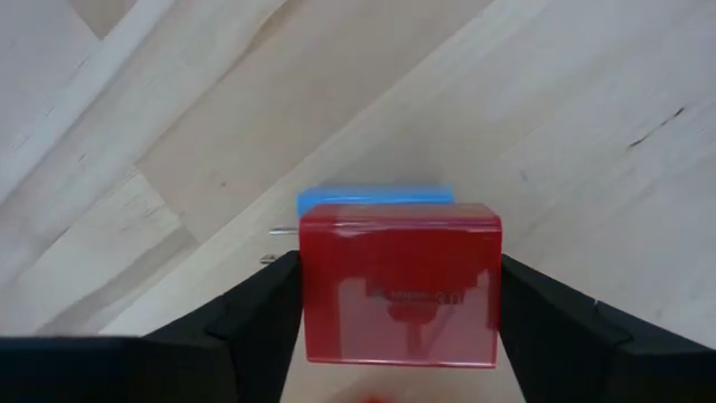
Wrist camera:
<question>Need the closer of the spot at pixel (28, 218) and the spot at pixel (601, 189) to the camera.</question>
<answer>the spot at pixel (601, 189)</answer>
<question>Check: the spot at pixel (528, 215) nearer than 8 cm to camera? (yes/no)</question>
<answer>no</answer>
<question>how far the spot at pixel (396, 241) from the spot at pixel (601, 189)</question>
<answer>about 9.5 cm</answer>
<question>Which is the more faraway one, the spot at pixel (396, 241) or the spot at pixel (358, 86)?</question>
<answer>the spot at pixel (358, 86)</answer>
